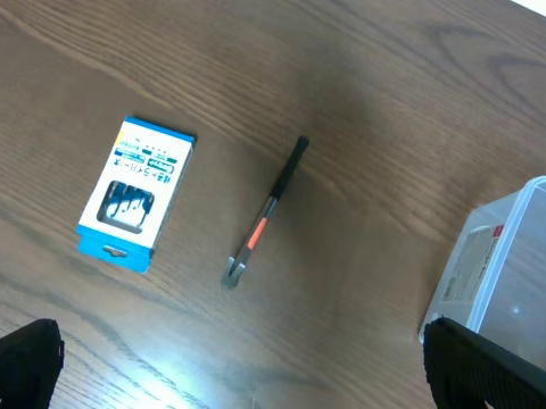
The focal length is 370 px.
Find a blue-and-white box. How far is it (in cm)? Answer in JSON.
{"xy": [135, 189], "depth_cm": 37.7}
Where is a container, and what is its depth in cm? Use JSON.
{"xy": [528, 260], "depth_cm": 40.5}
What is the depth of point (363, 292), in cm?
38.9
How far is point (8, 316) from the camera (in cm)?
36.5
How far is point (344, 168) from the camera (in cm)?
41.8
